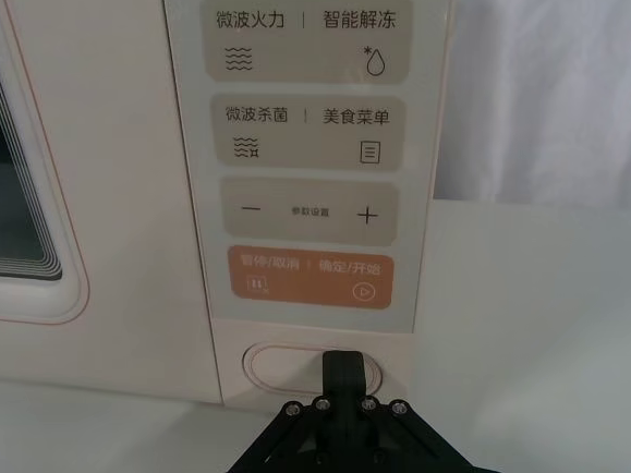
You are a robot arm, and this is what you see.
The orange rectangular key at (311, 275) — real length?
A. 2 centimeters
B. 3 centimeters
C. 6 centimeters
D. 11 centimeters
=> C.
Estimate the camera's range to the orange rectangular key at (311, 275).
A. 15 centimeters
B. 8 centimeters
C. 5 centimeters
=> A.
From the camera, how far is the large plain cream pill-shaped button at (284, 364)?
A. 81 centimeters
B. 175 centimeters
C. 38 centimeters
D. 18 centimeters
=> D.
